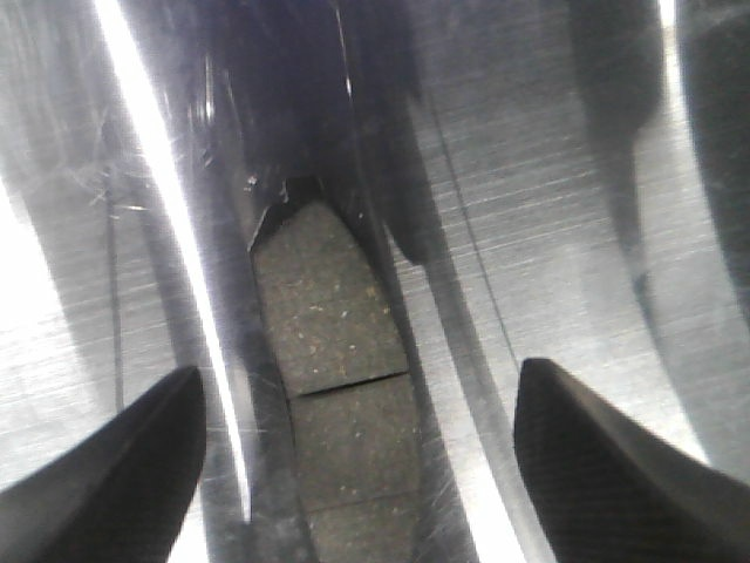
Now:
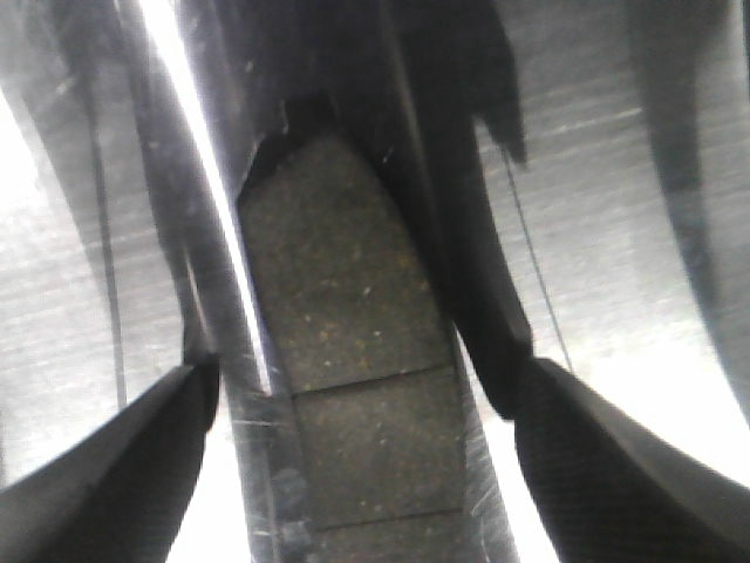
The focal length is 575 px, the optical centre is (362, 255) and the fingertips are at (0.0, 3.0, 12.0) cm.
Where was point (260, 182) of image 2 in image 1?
[267, 236]
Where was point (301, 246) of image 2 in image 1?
[296, 281]
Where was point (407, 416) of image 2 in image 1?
[376, 413]
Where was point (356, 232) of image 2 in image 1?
[336, 270]
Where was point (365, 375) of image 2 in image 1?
[343, 380]
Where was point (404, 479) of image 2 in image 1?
[374, 466]
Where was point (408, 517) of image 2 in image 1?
[378, 499]
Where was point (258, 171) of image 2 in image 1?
[265, 229]
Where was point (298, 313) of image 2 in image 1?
[293, 332]
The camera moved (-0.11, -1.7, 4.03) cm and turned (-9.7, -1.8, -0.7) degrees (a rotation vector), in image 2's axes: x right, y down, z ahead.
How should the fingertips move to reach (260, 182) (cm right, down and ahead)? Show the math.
Match in image 1: (267, 236)
Lens distortion: small
With the camera's turn undone = (267, 236) rotated by (9.7, 1.8, 0.7) degrees = (285, 136)
Shift in y = 136 - 182 = -46 px
Pixels from centre = 136 - 255 = -119 px
Depth = (focal length * move down - pixels from centre * move ahead) / shift = (575 * (-1.7) - (-119) * 4.03) / (-46) = (-977.5 - (-479.57)) / (-46) = -497.93 / (-46) = 10.8 cm
Right of the camera = (x - centre x) * depth / focal length = (260 - 362) * 10.8 / 575 = -1.9 cm
Down from the camera = (y - centre y) * depth / focal length = (182 - 255) * 10.8 / 575 = -1.4 cm
Offset = (right, down, depth) - fingertips = (-1.9, -1.4, 10.8) - (0.0, 3.0, 12.0) = (-1.9, -4.4, -1.2) cm
Is that point where the fingertips would close? no
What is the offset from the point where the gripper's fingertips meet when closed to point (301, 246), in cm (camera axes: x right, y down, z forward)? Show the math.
Match in image 1: (296, 281)
Lens distortion: small
With the camera's turn undone = (296, 281) rotated by (9.7, 1.8, 0.7) degrees = (314, 183)
Shift in y = 183 - 246 = -63 px
Pixels from centre = 183 - 255 = -72 px
Depth = (focal length * move down - pixels from centre * move ahead) / shift = (575 * (-1.7) - (-72) * 4.03) / (-63) = (-977.5 - (-290.16)) / (-63) = -687.34 / (-63) = 10.9 cm
Right of the camera = (x - centre x) * depth / focal length = (301 - 362) * 10.9 / 575 = -1.2 cm
Down from the camera = (y - centre y) * depth / focal length = (246 - 255) * 10.9 / 575 = -0.2 cm
Offset = (right, down, depth) - fingertips = (-1.2, -0.2, 10.9) - (0.0, 3.0, 12.0) = (-1.2, -3.2, -1.1) cm
Is that point where the fingertips would close? no
